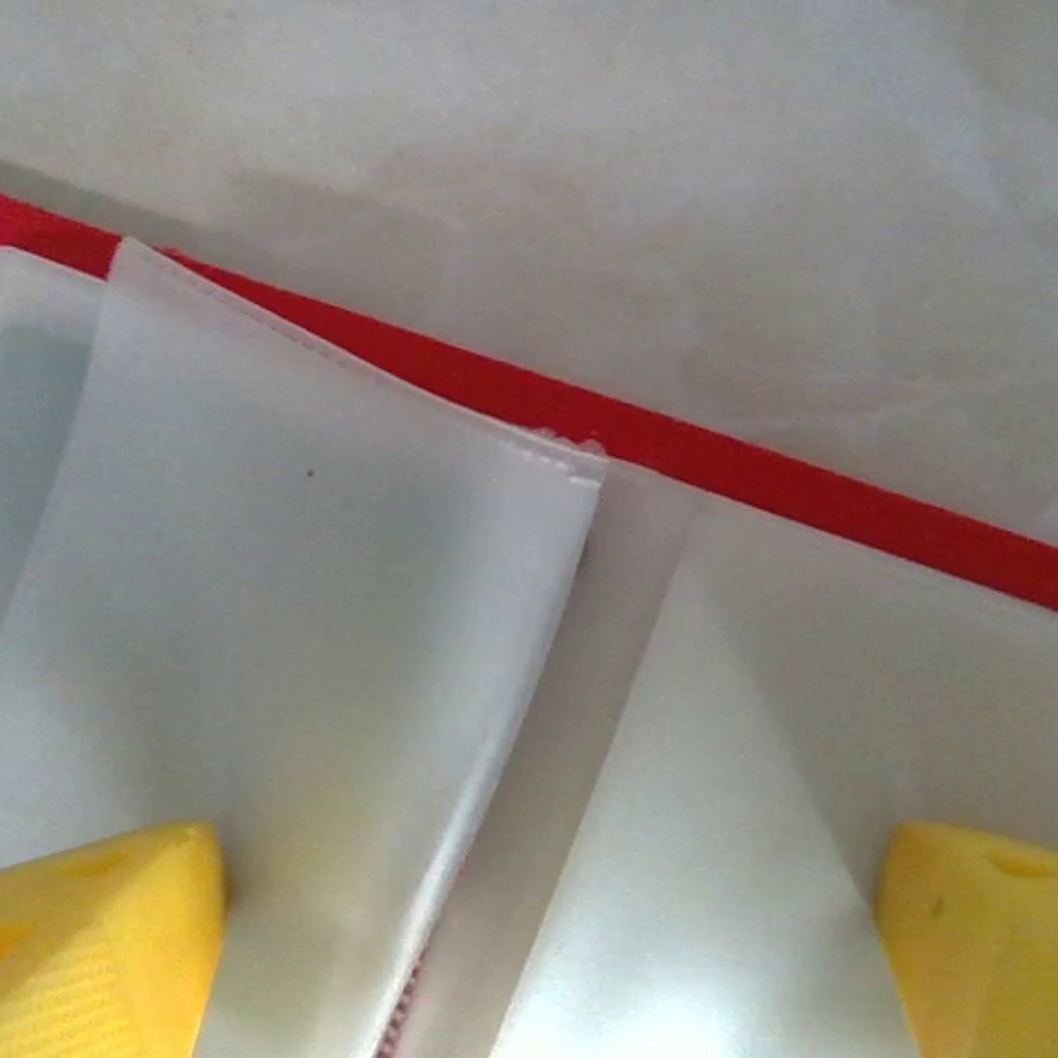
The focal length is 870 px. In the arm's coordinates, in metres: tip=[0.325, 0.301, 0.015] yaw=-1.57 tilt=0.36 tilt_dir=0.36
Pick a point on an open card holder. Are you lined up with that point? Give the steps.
Open card holder: pixel (907, 541)
Spot straight below the gripper: (559, 865)
Gap right in the picture ~ 0.036 m
Gap up in the picture ~ 0.036 m
Picture right, in the arm's axes = (cos(yaw), sin(yaw)) = (cos(-1.57), sin(-1.57)) = (0.001, -1.000)
Picture up, in the arm's axes = (-sin(yaw), cos(yaw)) = (1.000, 0.001)
Move = gap right * picture right + gap up * picture up = 0.036 * (0.001, -1.000) + 0.036 * (1.000, 0.001) = (0.036, -0.036) m
New position = tip + move = (0.325, 0.301) + (0.036, -0.036) = (0.361, 0.265) m
Length of the move = sqrt(0.036**2 + (-0.036)**2) = 0.051 m
Lined up (within 0.02 m)? 0.051 >= 0.02, so no
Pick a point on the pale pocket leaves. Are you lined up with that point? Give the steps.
Pale pocket leaves: pixel (292, 640)
Spot straight below the gripper: (559, 865)
Gap right in the picture ~ -0.028 m
Gap up in the picture ~ 0.025 m
Picture right, in the arm's axes = (cos(yaw), sin(yaw)) = (cos(-1.57), sin(-1.57)) = (0.001, -1.000)
Picture up, in the arm's axes = (-sin(yaw), cos(yaw)) = (1.000, 0.001)
Move = gap right * picture right + gap up * picture up = -0.028 * (0.001, -1.000) + 0.025 * (1.000, 0.001) = (0.025, 0.028) m
New position = tip + move = (0.325, 0.301) + (0.025, 0.028) = (0.350, 0.329) m
Length of the move = sqrt(0.025**2 + 0.028**2) = 0.038 m
Lined up (within 0.02 m)? 0.038 >= 0.02, so no
